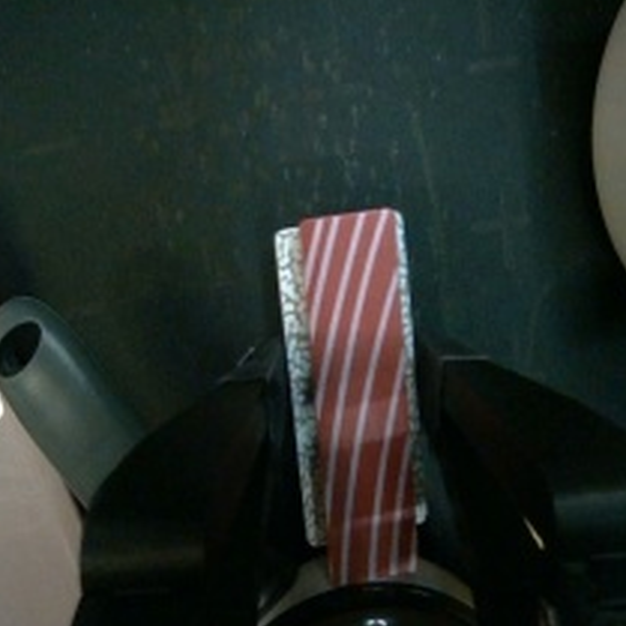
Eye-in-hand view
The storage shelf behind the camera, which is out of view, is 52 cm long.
Question: pixel 594,525 further from lens than the salmon sushi @ 351,369
Answer: nope

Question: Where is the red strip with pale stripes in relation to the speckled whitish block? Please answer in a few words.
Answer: On top of the block

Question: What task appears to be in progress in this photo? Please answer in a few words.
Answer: Grasping an object with a gripper

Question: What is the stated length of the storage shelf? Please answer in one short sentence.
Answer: The storage shelf is stated to be 52 cm long.

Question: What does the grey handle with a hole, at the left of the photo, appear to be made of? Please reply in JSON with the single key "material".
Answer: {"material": "plastic"}

